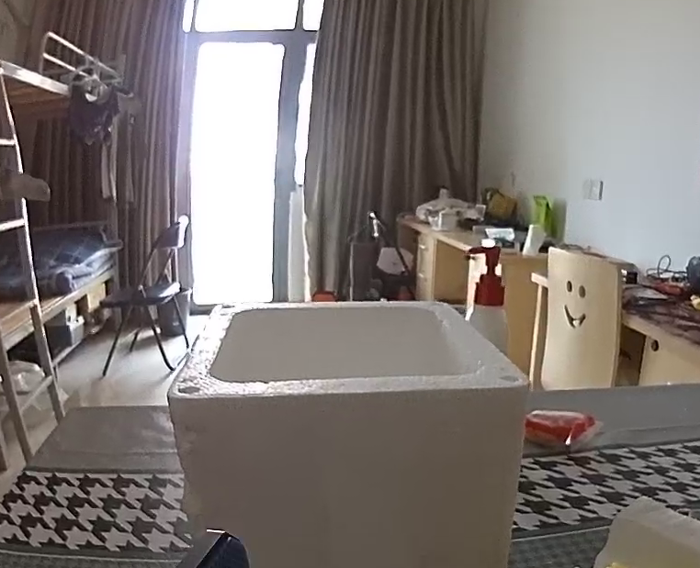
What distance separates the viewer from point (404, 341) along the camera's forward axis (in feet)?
1.279

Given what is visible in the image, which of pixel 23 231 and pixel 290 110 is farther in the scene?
pixel 290 110

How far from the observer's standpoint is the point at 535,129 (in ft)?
9.736

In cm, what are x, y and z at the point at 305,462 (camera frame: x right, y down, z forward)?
(-2.2, 7.9, 24.7)

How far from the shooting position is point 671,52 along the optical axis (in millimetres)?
1730

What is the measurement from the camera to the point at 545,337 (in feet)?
5.119

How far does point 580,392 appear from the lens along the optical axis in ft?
2.211

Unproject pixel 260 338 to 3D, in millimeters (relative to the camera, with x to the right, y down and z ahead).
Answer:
(-63, 36, 393)

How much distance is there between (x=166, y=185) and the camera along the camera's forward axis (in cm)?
373.1

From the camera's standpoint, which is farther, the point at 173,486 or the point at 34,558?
the point at 173,486

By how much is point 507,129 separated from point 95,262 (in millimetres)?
2666

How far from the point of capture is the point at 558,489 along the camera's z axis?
44.9cm

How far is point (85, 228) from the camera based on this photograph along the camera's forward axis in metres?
3.562

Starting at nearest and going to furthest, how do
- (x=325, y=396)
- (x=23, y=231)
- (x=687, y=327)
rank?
(x=325, y=396)
(x=687, y=327)
(x=23, y=231)

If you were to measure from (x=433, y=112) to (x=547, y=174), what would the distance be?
1315 millimetres

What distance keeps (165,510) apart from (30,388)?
1977 mm

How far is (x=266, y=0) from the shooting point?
12.367 feet

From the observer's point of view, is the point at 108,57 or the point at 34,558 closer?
the point at 34,558

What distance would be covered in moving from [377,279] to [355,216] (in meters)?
0.641

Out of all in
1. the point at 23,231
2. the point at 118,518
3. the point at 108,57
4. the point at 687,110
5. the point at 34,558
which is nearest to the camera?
the point at 34,558

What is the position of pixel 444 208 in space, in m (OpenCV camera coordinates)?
(0.527, -0.435, 3.206)

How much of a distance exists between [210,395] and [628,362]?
1.137m

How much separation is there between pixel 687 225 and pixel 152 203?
323.8cm
